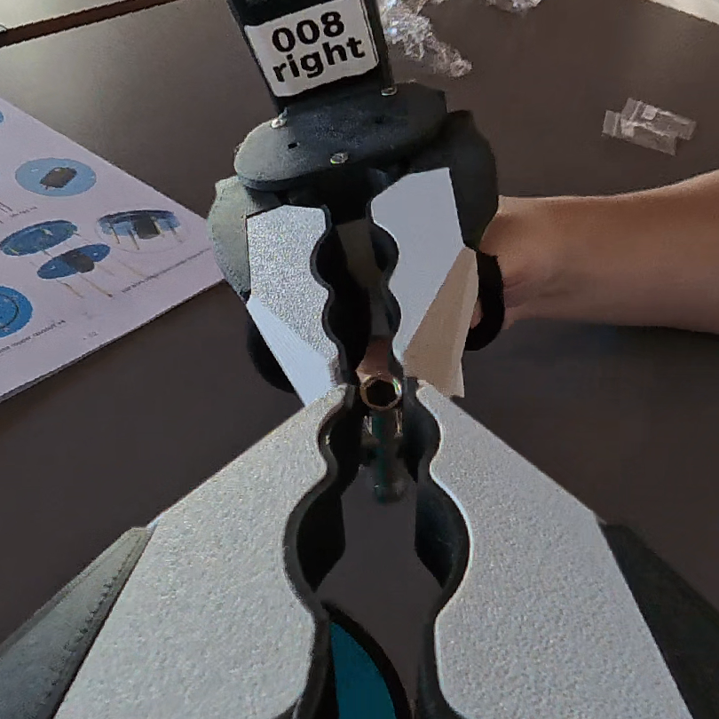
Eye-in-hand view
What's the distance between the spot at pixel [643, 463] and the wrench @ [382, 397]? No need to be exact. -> Between the spot at pixel [643, 463] and the wrench @ [382, 397], the distance is 0.22 m.
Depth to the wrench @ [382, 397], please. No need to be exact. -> The wrench @ [382, 397] appears at a camera distance of 0.15 m.
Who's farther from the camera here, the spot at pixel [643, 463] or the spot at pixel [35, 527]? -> Comparing how far the spot at pixel [643, 463] and the spot at pixel [35, 527] are from the camera, the farther is the spot at pixel [643, 463].
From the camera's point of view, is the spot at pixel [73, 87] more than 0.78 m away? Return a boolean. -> false
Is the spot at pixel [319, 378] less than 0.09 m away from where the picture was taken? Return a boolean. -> false
